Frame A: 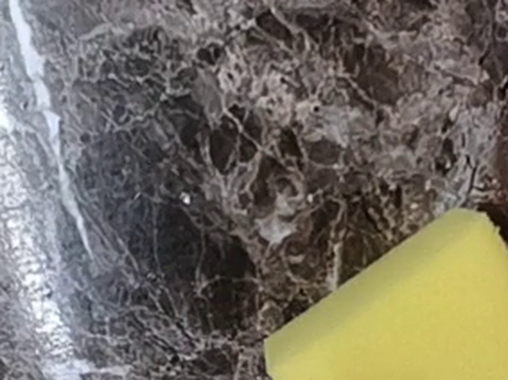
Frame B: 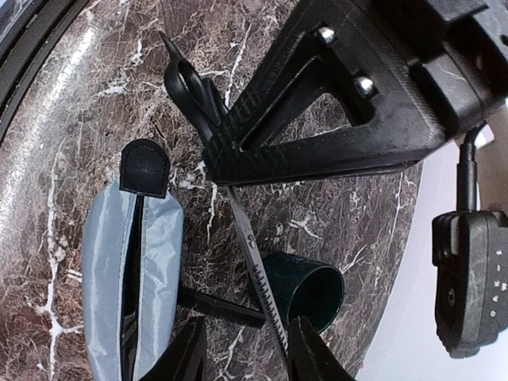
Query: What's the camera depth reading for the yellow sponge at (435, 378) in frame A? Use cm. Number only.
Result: 15
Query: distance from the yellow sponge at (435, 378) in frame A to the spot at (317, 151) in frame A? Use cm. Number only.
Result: 7
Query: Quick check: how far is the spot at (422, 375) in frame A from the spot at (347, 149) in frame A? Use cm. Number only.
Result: 7
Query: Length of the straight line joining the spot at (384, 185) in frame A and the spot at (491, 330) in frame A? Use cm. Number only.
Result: 5
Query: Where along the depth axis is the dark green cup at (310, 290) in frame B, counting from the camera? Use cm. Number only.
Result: 33
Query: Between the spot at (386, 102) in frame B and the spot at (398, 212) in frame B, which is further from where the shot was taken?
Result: spot at (398, 212) in frame B
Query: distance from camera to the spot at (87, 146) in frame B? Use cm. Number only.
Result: 23
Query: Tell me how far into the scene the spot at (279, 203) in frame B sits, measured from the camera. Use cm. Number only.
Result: 34
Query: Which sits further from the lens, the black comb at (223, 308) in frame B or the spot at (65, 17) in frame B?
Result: black comb at (223, 308) in frame B
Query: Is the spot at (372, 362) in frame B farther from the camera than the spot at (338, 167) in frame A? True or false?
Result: true
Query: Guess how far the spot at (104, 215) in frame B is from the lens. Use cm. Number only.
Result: 16
